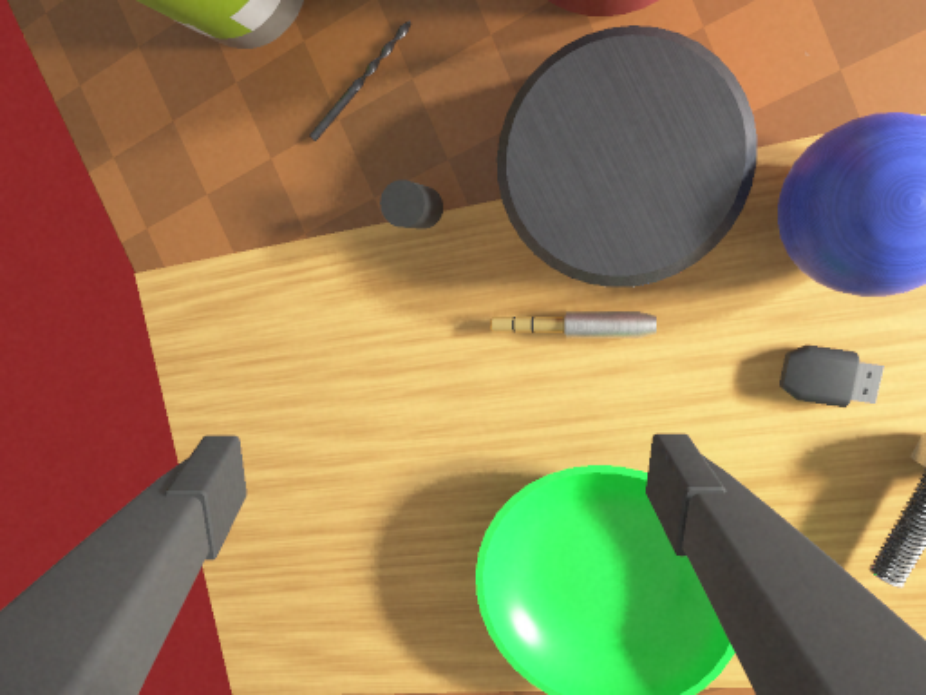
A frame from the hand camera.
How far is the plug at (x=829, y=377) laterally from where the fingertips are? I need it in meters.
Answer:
right 0.137
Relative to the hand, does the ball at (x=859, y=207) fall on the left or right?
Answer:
right
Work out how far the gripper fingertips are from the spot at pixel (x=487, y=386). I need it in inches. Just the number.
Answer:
4.7
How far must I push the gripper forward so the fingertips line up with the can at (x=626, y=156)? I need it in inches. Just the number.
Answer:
3.5
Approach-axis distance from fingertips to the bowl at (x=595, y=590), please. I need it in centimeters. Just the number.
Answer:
8.1
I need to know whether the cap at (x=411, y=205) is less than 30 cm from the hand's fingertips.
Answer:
yes
